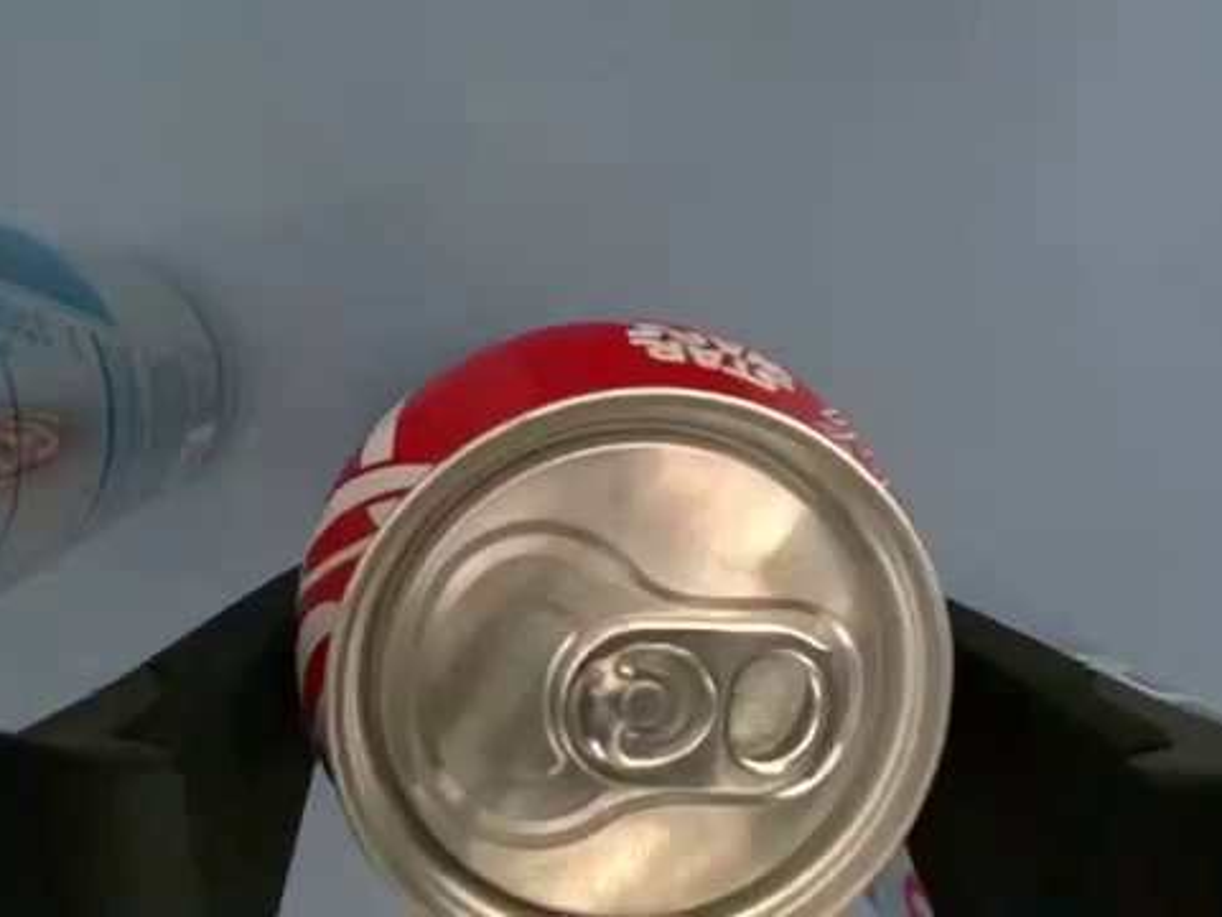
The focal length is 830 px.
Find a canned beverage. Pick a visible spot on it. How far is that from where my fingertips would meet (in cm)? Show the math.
Where the fingertips would meet: pixel (598, 603), depth ≈ 10.9 cm
Canned beverage: pixel (627, 653), depth ≈ 7.5 cm
Ahead = object depth − fingertip depth = 7.5 − 10.9 = -3.4 cm
Right of the fingertips ≈ -0.1 cm
Down from the fingertips ≈ -0.1 cm
Total distance = √(ahead² + right² + down²) = √((-3.4)² + (-0.1)² + (-0.1)²) = 3.4 cm
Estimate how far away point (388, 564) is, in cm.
7.5
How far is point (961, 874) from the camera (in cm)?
7.8
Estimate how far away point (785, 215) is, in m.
0.191
